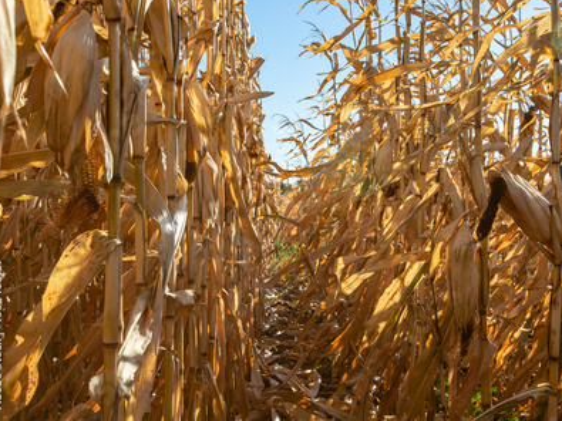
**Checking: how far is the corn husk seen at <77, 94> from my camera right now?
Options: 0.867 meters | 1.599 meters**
0.867 meters

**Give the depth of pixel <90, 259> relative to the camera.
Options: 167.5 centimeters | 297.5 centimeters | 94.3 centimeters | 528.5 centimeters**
94.3 centimeters

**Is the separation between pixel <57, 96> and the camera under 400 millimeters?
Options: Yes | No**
No

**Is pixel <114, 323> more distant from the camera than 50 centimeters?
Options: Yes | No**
Yes

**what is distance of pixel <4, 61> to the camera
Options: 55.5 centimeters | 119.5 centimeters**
55.5 centimeters

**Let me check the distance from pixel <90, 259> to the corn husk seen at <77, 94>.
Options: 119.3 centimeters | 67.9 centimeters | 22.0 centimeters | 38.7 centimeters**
22.0 centimeters

